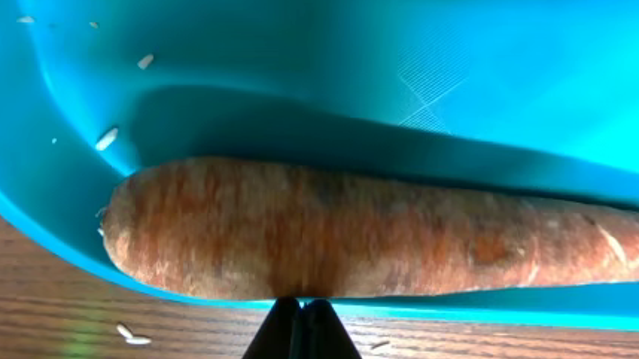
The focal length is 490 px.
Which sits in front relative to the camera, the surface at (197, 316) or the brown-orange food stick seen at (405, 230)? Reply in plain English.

The nearer one is the brown-orange food stick seen at (405, 230).

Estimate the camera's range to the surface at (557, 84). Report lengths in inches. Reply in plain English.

The surface at (557, 84) sits about 4 inches away.

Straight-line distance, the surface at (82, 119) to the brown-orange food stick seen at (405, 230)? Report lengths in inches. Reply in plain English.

It's about 3 inches.

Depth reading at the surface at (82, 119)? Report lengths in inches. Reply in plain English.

Looks like 4 inches.

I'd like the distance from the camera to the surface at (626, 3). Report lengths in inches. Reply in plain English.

That's 3 inches.

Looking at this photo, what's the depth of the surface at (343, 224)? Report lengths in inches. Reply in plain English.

I'd estimate 4 inches.

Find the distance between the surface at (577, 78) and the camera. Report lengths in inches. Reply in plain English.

Somewhere near 4 inches.

